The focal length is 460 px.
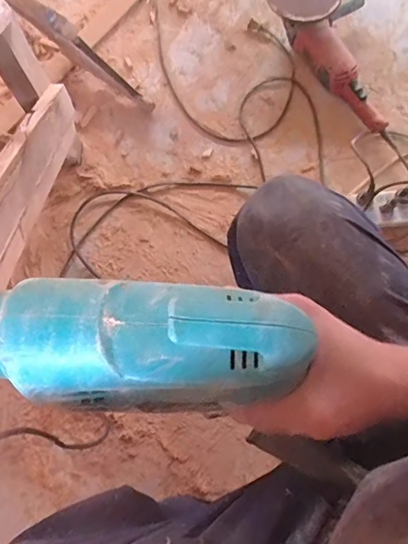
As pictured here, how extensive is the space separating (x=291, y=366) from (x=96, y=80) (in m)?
1.034

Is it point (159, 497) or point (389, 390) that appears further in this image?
point (159, 497)

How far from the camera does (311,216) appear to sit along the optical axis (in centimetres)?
41.6

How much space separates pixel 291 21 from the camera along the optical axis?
3.324 ft

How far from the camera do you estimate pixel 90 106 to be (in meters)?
1.084

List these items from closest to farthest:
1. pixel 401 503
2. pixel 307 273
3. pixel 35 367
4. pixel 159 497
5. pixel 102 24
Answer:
pixel 35 367 < pixel 401 503 < pixel 307 273 < pixel 159 497 < pixel 102 24

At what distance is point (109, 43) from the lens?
1.130m

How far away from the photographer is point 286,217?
1.376 ft

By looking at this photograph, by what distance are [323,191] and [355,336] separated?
17.5 centimetres

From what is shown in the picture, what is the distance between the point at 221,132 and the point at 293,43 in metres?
0.267

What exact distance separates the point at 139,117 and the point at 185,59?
0.202 m

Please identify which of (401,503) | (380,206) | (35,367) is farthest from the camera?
(380,206)

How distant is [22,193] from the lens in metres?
0.639

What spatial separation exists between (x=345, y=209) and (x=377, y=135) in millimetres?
669

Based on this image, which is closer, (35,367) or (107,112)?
(35,367)

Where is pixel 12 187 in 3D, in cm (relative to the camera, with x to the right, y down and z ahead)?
(-25.4, -11.3, 60.7)

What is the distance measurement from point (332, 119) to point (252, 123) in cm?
18.2

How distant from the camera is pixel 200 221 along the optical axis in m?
1.026

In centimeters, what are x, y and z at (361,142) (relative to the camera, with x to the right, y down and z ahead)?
(36.0, -29.7, 105.1)

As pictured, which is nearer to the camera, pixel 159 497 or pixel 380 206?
pixel 159 497

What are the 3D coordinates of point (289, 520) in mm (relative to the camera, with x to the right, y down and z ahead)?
(79, 231, 451)

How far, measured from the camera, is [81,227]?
102.5 cm

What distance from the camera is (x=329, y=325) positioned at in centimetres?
29.7
